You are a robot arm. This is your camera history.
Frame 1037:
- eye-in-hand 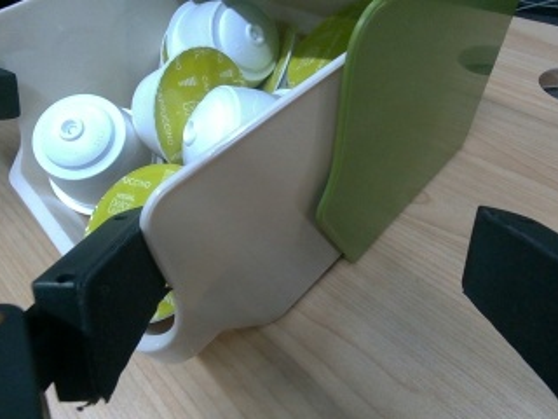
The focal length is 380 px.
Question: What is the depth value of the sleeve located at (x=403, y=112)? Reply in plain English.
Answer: Around 13.9 centimeters.

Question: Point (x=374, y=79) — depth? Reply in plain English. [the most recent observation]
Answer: Depth: 10.9 centimeters.

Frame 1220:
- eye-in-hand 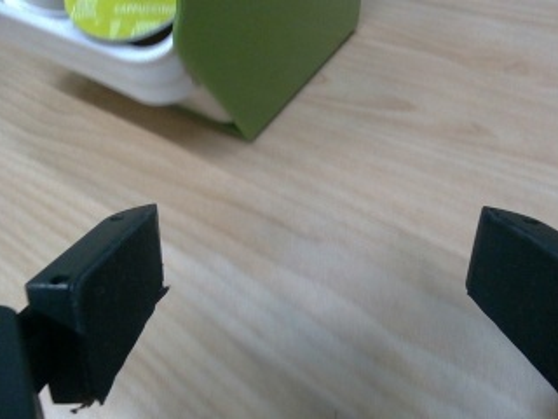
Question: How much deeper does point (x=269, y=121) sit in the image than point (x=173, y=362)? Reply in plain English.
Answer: About 6.8 centimeters.

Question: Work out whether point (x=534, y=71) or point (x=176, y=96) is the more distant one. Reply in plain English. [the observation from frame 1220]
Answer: I'd go with point (x=534, y=71).

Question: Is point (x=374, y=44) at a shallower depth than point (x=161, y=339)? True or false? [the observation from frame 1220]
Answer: false

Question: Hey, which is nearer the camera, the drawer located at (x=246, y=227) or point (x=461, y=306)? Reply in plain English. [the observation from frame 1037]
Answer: The drawer located at (x=246, y=227) is nearer the lens.

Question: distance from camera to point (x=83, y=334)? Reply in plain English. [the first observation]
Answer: I'd say 6.3 centimeters.

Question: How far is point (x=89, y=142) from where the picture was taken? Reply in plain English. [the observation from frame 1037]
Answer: 15.9 centimeters, roughly.

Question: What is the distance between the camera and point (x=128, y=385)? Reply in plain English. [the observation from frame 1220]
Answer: I'd estimate 12.3 centimeters.

